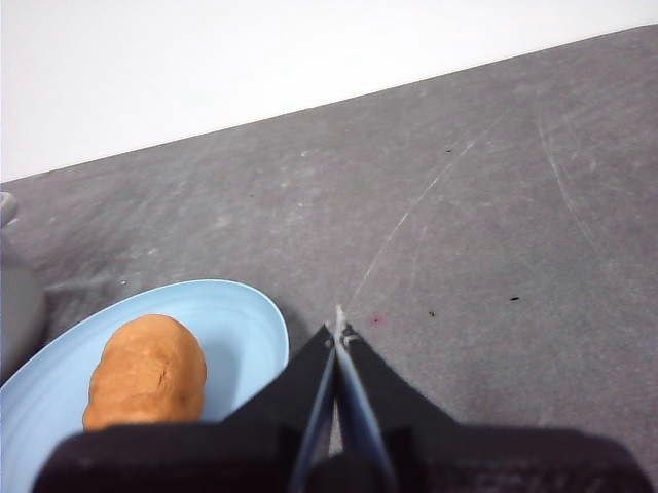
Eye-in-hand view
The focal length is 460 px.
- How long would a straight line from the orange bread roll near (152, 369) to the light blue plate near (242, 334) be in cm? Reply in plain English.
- I get 8.8 centimeters.
